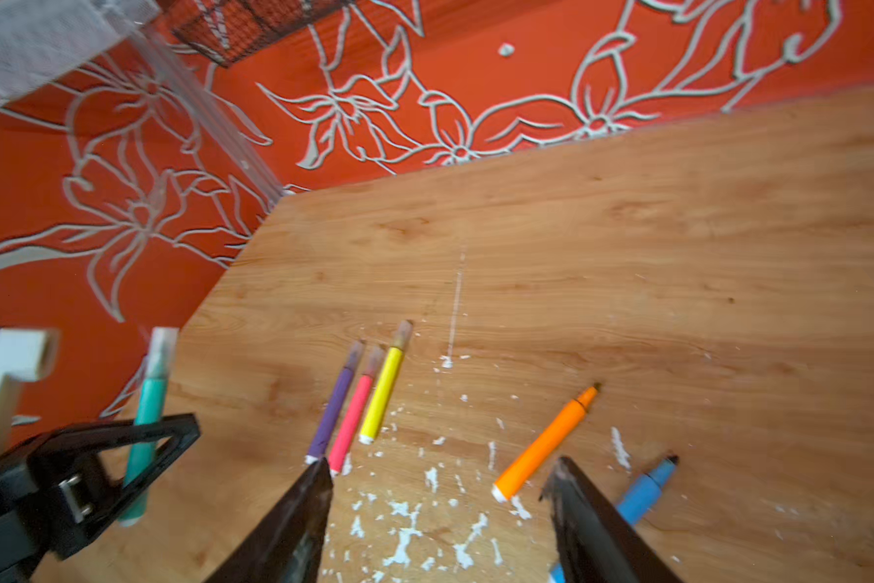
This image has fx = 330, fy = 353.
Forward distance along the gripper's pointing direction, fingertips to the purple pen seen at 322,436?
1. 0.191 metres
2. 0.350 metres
1.
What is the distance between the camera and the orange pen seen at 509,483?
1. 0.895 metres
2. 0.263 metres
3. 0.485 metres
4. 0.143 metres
2.
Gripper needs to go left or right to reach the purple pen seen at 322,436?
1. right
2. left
2.
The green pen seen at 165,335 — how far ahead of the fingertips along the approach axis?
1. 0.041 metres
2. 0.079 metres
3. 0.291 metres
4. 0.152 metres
4.
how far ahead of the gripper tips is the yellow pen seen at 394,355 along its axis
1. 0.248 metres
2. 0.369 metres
1.
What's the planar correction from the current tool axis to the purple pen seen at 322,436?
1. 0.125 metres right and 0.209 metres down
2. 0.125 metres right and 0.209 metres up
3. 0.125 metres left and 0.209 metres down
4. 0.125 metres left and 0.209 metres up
3.
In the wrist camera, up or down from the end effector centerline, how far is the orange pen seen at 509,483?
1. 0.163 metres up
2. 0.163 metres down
2.
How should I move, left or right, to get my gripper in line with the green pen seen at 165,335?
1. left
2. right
1.
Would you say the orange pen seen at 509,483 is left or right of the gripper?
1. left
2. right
2.
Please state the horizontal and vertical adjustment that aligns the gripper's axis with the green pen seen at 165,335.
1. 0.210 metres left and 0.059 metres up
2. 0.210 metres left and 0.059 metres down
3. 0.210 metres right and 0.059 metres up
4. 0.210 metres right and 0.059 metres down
2.
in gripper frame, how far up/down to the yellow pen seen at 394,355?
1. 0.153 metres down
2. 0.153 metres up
1.
